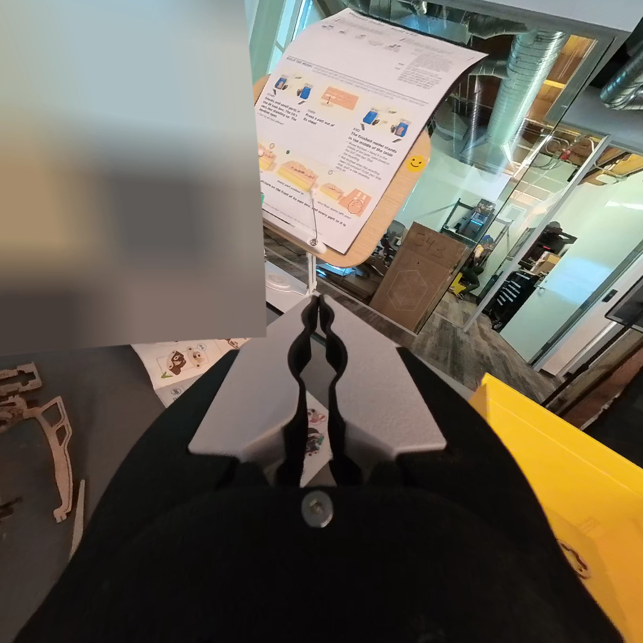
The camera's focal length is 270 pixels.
Please estimate how far the spot at (537,283) lies from the spot at (519,130). (Unit: feet)
8.6 ft
between the spot at (634,289) and the spot at (519,130) which is further from camera
The spot at (519,130)
Depth to the spot at (384,430), please. (Unit: feet)
0.2 ft
Estimate the camera's range to the spot at (441,67). (Unit: feet)
1.3 ft
How much distance separates the camera from the spot at (537,283) (feet)?
13.2 ft
